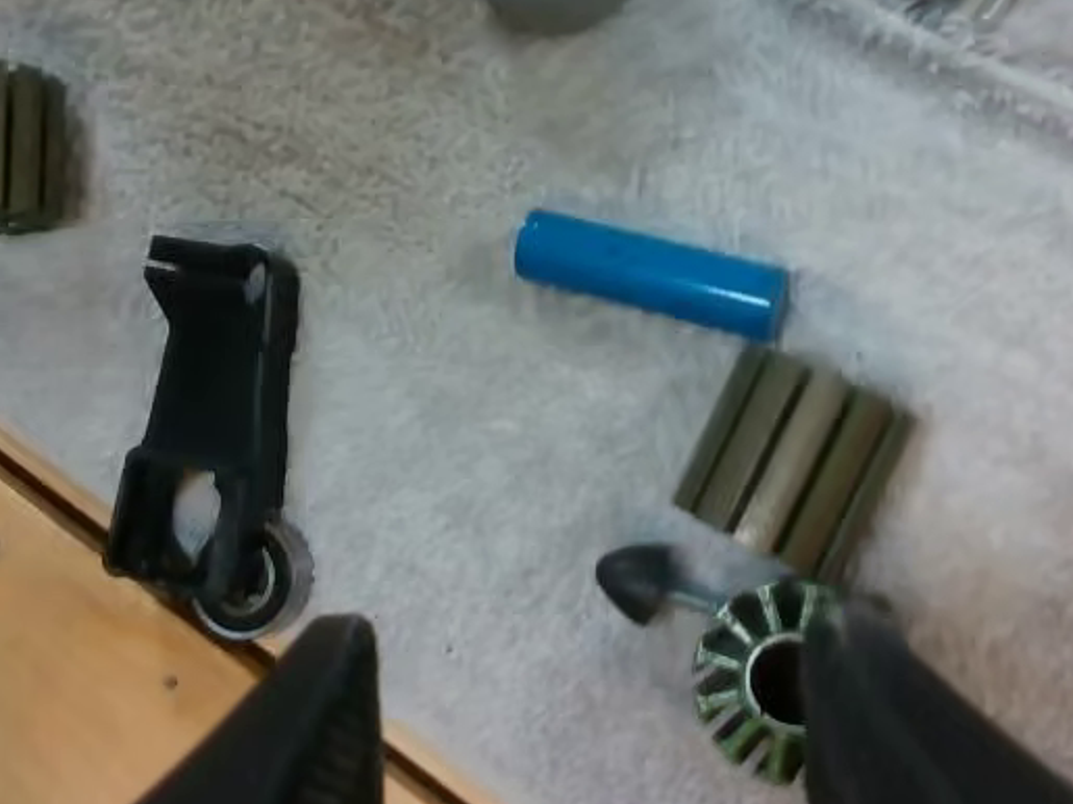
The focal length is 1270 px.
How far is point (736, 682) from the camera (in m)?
0.256
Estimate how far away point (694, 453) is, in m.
0.288
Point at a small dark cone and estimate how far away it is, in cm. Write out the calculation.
Position in the image: (644, 580)
Opposite edges: (646, 544), (662, 609)
Size in the image = √((662 − 646)² + (609 − 544)²) = 67 px
Actual size ≈ 1.5 cm
Depth = focal length × actual size / size in the image = 1270 × 1.5 / 67 = 28.4 cm
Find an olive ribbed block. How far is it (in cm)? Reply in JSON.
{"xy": [790, 459], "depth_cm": 27.2}
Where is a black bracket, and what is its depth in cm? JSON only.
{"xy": [207, 434], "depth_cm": 32.9}
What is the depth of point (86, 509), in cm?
35.6
